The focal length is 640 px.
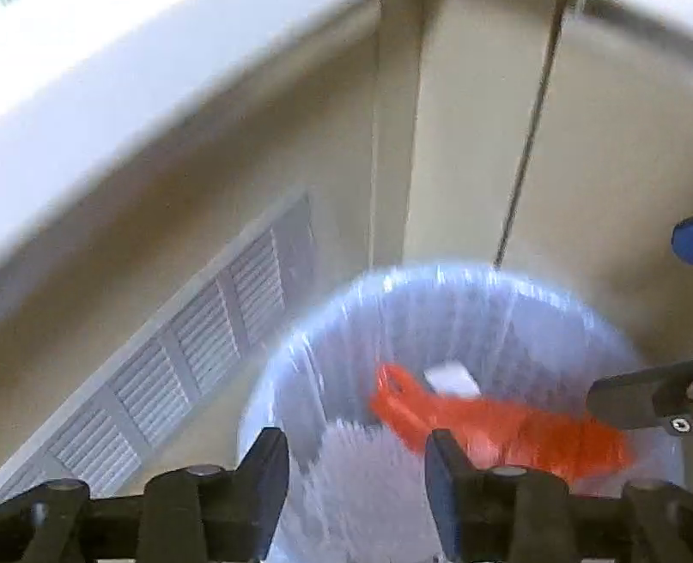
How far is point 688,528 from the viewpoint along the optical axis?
7.7 cm

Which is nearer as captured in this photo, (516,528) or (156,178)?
(516,528)

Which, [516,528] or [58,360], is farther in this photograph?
[58,360]

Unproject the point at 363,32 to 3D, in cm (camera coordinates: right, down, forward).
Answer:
(0.7, -11.2, 27.4)

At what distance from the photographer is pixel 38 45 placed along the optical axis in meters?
0.136

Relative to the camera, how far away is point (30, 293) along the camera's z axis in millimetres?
188

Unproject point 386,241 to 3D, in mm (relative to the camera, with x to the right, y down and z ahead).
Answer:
(26, -26, 422)

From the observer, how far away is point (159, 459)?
306 millimetres

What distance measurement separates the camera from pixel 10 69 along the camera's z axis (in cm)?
13.1

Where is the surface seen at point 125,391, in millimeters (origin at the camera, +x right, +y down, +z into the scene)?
(-93, 46, 257)

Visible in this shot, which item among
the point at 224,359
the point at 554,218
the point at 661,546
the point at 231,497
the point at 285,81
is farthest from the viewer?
the point at 554,218

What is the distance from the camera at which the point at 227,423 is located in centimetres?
35.0

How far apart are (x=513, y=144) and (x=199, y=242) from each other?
182 millimetres

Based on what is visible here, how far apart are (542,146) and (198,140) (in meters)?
0.188

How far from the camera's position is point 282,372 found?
353 millimetres

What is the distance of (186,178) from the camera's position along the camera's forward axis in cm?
22.8

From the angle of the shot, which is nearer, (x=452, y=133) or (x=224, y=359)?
(x=224, y=359)

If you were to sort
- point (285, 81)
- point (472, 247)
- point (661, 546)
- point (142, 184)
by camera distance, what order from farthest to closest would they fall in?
1. point (472, 247)
2. point (285, 81)
3. point (142, 184)
4. point (661, 546)

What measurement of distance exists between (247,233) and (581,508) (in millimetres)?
213

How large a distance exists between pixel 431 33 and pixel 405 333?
0.601ft

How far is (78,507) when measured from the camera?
87 mm

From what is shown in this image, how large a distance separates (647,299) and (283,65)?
0.244 meters

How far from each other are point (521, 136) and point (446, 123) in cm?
4.8
